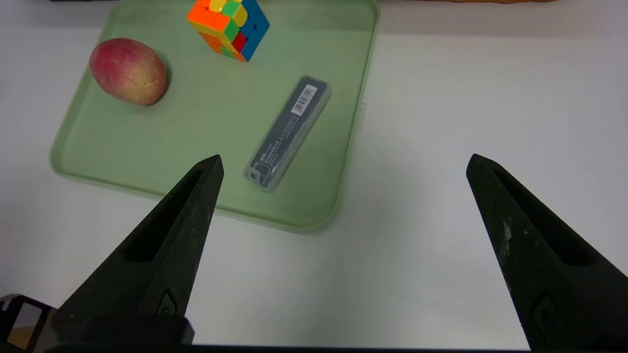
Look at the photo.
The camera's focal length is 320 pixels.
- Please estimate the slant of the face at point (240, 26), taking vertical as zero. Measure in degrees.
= 0
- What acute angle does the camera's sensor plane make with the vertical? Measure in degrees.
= 68
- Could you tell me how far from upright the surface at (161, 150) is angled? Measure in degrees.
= 90
